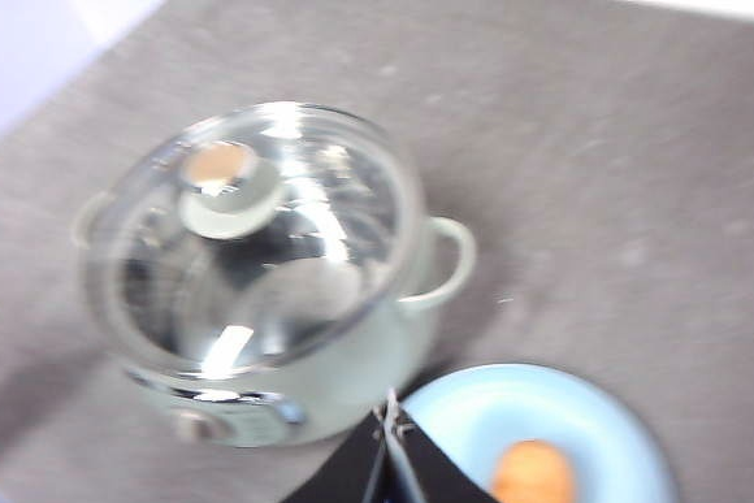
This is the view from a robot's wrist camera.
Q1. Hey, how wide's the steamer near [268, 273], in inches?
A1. 9.1 in

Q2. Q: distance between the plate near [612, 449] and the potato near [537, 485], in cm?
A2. 8.3 cm

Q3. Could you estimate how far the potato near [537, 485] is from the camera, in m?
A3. 0.356 m

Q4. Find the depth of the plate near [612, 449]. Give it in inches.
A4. 16.0 in

